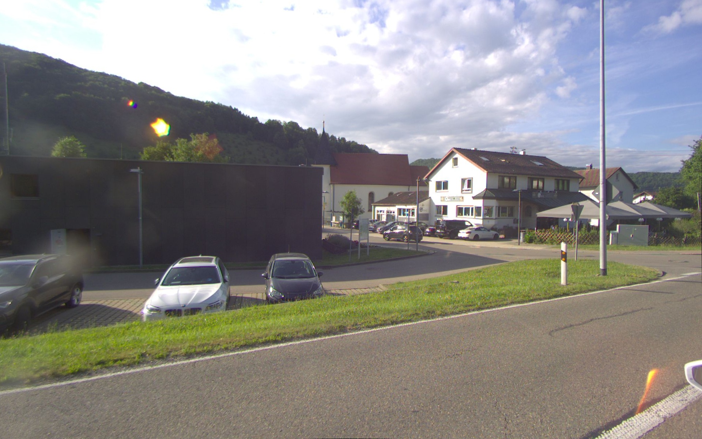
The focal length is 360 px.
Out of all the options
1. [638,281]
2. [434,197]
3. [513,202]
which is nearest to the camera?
[638,281]

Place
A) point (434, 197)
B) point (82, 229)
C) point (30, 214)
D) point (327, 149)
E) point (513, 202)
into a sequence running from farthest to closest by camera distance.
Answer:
point (327, 149) → point (434, 197) → point (513, 202) → point (82, 229) → point (30, 214)

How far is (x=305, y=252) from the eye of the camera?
22705mm

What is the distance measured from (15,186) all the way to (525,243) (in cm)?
3476

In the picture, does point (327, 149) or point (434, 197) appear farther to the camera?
point (327, 149)

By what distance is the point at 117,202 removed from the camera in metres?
19.9

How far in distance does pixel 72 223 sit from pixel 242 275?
1068 cm

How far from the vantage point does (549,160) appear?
49148 mm

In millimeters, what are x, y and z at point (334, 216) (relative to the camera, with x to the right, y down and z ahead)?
(-3819, -1100, 71310)

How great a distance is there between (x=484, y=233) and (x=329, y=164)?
140 ft

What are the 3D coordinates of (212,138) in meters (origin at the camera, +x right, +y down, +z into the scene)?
(-23.10, -13.08, 58.88)

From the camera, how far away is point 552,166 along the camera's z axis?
46.3m

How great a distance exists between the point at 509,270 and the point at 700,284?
236 inches

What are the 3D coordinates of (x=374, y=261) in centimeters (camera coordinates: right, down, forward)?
(121, 218, 2057)

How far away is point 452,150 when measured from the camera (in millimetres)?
44259

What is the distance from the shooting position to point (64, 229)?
63.5 ft

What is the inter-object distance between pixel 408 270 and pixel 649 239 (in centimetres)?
2238

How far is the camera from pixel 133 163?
1998 centimetres

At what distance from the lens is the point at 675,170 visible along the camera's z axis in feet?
233

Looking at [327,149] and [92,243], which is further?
[327,149]

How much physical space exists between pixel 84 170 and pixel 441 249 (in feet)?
70.8

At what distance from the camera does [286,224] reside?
22.3 metres

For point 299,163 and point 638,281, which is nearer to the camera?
point 638,281
